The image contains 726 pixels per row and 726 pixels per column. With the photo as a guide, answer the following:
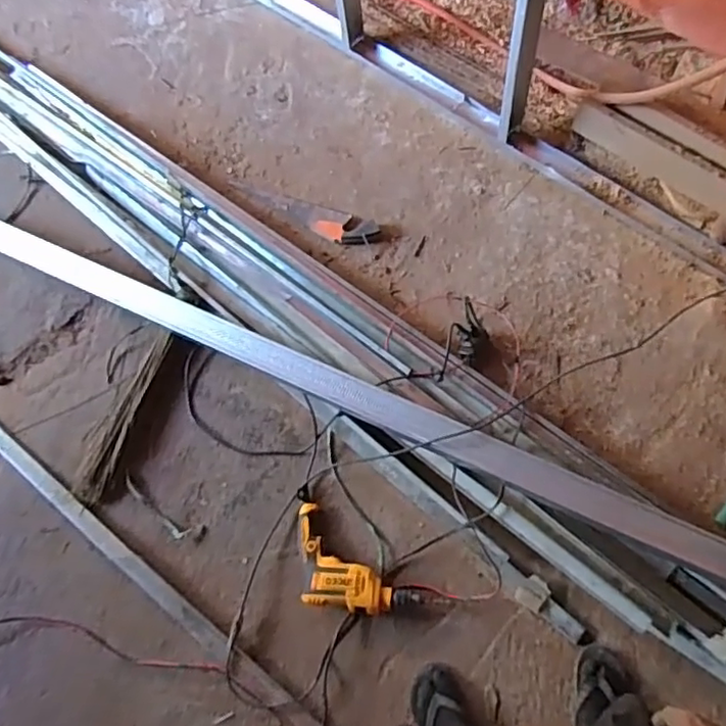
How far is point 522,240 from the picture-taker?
162.5cm

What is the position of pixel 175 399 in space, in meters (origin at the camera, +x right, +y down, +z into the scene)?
(-0.450, 0.079, 1.550)

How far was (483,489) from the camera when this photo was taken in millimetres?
1346

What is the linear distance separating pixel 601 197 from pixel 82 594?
1571mm

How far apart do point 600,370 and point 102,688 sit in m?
1.26

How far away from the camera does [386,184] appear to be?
1.73 meters

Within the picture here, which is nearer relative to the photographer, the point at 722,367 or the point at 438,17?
the point at 722,367

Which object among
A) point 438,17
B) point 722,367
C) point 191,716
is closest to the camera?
point 191,716

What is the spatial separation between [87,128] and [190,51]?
1.382 feet

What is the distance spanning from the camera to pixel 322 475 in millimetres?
1457

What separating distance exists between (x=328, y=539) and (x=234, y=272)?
2.359 ft

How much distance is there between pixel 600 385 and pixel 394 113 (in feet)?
3.27

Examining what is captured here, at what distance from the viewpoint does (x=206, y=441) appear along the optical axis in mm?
1520

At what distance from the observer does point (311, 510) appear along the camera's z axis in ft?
4.67

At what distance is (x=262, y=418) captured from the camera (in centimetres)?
152.1

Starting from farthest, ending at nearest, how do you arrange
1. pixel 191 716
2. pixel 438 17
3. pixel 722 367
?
1. pixel 438 17
2. pixel 722 367
3. pixel 191 716

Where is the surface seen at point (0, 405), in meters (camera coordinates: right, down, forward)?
(-0.890, 0.095, 1.610)

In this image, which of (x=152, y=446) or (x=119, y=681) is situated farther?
(x=152, y=446)

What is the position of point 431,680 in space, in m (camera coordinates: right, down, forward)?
(0.140, 0.615, 1.293)

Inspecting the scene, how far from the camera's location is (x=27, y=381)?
1.63 meters

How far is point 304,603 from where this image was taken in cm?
132.5

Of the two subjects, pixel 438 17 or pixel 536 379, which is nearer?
pixel 536 379

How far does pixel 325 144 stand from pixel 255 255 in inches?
16.98
